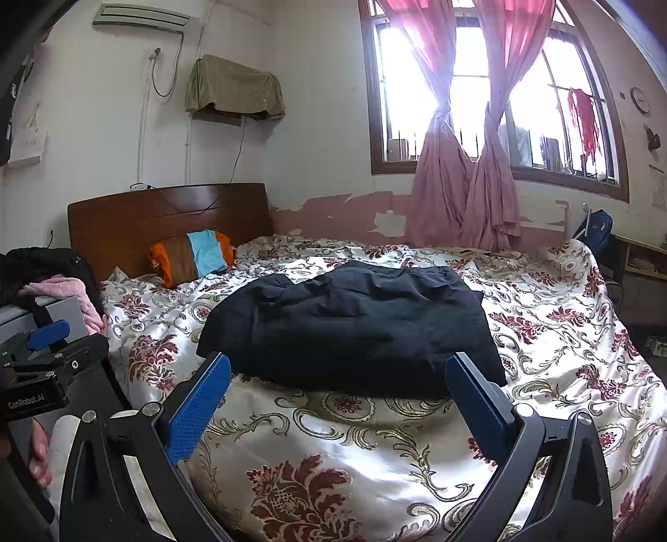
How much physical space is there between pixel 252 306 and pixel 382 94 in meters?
1.567

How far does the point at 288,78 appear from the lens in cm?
155.1

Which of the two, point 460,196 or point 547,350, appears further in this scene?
point 460,196

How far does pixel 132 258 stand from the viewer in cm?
100.5

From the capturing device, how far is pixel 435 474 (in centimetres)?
21.2

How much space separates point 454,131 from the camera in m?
1.196

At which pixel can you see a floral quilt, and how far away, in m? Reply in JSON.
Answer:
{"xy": [334, 438], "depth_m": 0.267}

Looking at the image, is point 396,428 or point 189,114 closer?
point 396,428

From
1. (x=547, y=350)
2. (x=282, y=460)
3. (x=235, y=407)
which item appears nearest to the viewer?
(x=282, y=460)

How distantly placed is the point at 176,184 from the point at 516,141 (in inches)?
79.21

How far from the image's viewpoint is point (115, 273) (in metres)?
0.880

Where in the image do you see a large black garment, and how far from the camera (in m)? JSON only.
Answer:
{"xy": [354, 329], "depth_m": 0.363}

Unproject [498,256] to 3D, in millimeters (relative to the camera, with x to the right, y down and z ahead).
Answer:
(803, -122, 1074)

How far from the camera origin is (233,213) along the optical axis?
159.1 centimetres

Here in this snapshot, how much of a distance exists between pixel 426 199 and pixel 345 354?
4.118 feet

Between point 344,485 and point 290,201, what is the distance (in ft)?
6.115

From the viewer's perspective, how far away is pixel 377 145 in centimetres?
143.6

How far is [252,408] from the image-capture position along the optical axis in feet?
1.101

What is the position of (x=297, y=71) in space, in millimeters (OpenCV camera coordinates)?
(-295, -1644, 1505)
